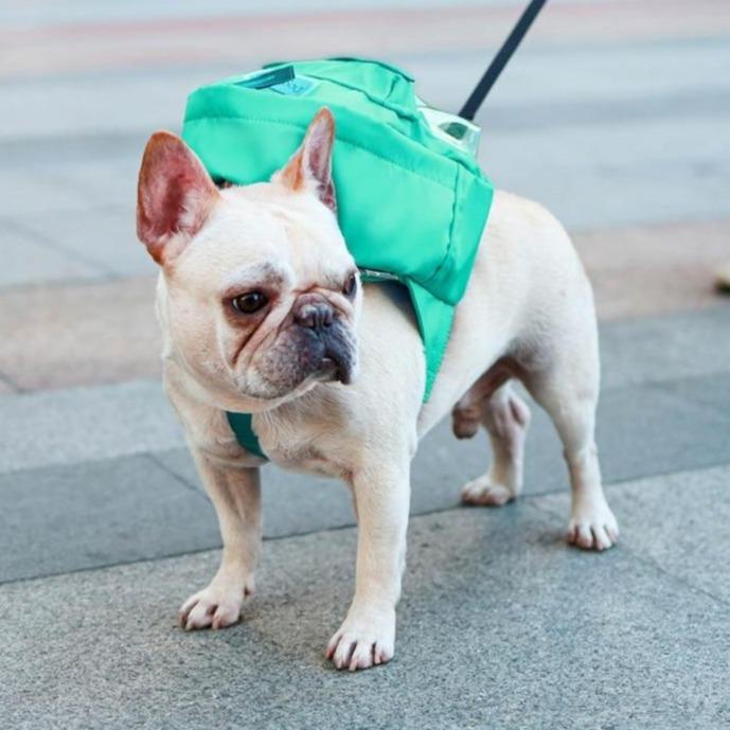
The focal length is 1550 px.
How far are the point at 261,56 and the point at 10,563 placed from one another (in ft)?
38.9

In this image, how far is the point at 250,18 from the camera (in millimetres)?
20438

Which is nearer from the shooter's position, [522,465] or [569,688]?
[569,688]

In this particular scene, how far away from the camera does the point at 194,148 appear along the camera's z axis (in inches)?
161

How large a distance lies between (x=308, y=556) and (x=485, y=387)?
0.78m

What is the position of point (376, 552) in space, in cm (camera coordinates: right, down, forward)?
(3, 49, 402)

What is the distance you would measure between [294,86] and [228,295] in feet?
2.58

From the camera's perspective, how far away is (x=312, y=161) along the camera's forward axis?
383 centimetres

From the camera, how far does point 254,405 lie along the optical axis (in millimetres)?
3791

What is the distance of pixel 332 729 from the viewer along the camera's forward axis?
3709mm

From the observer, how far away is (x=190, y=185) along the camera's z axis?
363cm

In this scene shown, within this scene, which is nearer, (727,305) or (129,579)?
(129,579)

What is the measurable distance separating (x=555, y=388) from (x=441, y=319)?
76 cm

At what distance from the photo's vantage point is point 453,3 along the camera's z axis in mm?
22156

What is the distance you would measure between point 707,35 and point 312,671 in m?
15.1

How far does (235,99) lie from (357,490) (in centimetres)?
106

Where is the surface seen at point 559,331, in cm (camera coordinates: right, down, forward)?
(59, -10, 470)

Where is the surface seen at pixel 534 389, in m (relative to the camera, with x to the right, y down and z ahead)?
(0.53, 0.08, 4.84)

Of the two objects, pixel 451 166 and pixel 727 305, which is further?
pixel 727 305

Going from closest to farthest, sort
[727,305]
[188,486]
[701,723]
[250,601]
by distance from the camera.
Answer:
[701,723], [250,601], [188,486], [727,305]

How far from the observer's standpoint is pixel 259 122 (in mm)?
3994

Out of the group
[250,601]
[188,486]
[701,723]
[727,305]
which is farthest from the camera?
[727,305]

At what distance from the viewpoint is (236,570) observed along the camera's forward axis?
4.36m
